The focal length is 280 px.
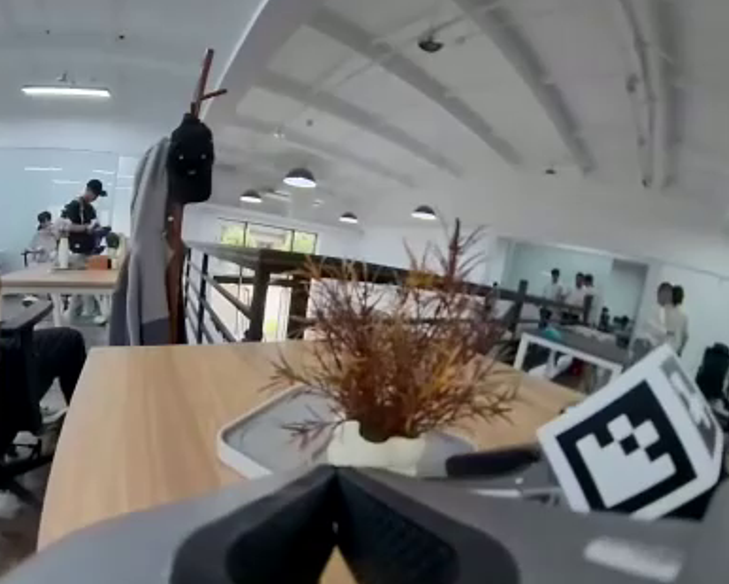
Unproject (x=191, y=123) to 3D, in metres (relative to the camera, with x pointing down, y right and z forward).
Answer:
(-0.536, -0.507, 0.725)

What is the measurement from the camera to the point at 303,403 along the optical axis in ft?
1.40

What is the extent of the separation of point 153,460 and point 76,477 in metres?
0.09

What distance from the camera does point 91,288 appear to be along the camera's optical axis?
103.4cm

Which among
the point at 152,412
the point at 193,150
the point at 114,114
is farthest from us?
the point at 114,114

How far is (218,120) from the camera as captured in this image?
216.4cm

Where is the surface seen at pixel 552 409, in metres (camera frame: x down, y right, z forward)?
(0.279, 0.482, 0.630)

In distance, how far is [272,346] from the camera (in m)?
0.72

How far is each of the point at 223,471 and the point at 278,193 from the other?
6.19 m

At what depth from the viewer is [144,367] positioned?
1.436ft

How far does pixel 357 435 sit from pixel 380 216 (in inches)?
267.32

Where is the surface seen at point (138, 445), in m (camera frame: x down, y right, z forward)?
(0.186, -0.276, 0.253)

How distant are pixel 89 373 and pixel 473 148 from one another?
607.2 centimetres

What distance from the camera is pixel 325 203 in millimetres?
6169

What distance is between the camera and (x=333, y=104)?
4.13m

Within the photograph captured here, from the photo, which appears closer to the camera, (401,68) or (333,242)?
(401,68)

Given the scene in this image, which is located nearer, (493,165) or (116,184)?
(116,184)

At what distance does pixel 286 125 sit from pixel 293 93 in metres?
0.87

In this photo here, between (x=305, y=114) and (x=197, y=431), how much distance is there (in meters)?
5.08

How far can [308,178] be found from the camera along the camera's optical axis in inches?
160.37

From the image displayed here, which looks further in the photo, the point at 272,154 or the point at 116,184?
the point at 272,154

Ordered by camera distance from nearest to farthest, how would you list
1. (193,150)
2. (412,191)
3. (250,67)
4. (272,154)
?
(193,150), (250,67), (272,154), (412,191)

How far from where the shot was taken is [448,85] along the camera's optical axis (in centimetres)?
352.8
